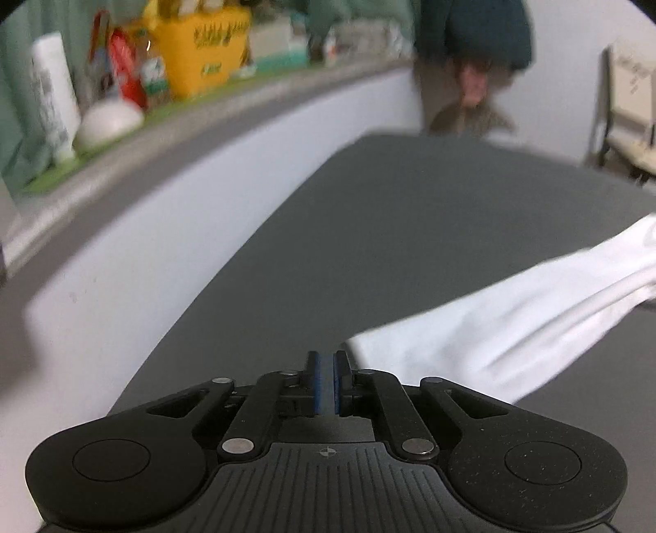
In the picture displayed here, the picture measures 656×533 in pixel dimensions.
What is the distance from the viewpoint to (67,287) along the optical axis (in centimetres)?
17.7

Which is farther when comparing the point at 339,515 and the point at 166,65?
the point at 166,65

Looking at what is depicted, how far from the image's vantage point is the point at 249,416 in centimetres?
7.2

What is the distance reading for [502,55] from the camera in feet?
2.601

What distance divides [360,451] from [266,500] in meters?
0.023

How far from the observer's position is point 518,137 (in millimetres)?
1081

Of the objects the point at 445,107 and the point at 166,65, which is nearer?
the point at 166,65

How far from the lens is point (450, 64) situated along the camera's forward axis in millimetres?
950

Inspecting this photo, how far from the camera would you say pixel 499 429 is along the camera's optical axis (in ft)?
0.197

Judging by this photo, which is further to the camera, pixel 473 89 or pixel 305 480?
pixel 473 89

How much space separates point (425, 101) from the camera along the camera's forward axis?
1.285m

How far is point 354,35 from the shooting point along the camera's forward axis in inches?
32.80

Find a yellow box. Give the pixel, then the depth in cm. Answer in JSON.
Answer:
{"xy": [203, 48], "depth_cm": 54.8}

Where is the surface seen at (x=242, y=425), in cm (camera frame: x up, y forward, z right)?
(-3.4, 6.8, -2.0)

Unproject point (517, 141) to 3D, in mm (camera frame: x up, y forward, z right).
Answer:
(647, 1040, 861)

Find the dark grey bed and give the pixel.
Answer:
(410, 213)

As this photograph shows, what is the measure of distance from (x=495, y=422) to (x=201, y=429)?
0.074 metres

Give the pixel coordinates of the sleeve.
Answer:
(491,328)

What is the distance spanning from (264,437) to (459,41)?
4.363 feet

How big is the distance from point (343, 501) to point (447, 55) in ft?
4.601
